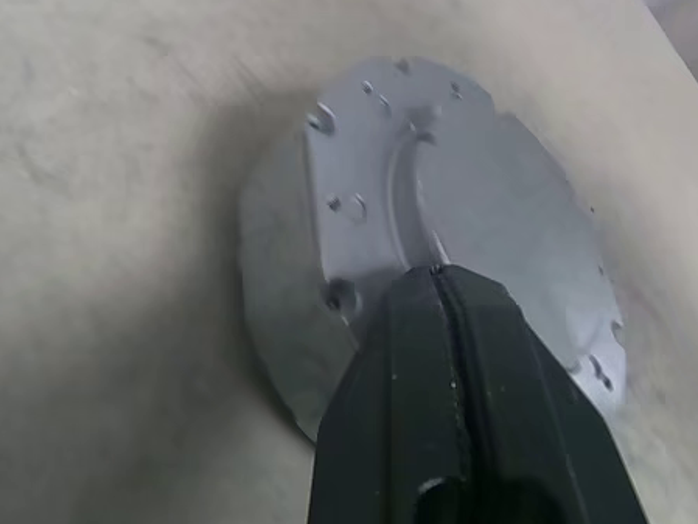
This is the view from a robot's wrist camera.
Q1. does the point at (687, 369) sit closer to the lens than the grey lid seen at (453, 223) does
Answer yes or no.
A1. No.

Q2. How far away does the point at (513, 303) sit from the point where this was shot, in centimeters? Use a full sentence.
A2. The point at (513, 303) appears at a camera distance of 8.0 cm.

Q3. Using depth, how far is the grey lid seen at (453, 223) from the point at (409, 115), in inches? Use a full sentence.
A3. The real-world distance between the grey lid seen at (453, 223) and the point at (409, 115) is approximately 1.1 in.

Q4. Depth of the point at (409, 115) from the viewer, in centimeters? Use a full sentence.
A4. In camera coordinates, the point at (409, 115) has a depth of 12.9 cm.

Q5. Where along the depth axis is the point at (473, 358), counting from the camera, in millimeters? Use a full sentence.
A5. From the viewpoint of this photo, the point at (473, 358) is 69 mm away.

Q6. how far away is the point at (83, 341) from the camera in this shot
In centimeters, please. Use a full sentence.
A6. The camera is separated from the point at (83, 341) by 10.4 cm.

